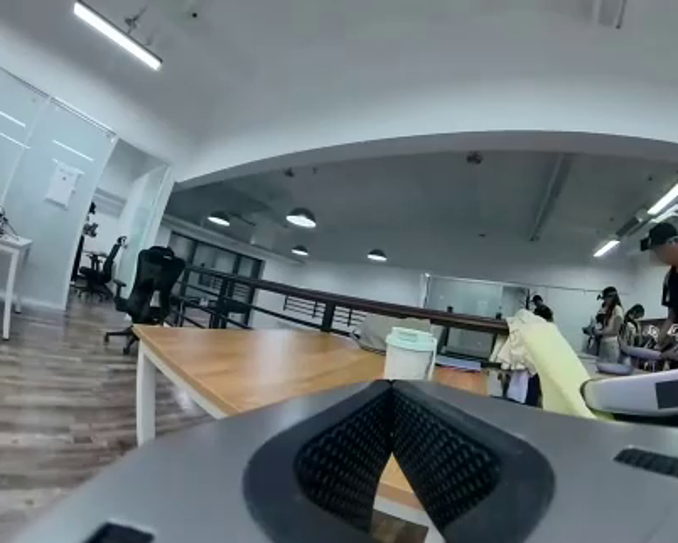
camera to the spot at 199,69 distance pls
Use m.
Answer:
2.815 m
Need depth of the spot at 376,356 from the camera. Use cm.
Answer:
106.0 cm
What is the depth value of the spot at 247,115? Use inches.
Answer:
114.6 in
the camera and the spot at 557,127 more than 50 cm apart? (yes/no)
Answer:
yes
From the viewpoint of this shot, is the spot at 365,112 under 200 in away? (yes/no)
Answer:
yes
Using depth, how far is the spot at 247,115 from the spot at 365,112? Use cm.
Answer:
187.8 cm
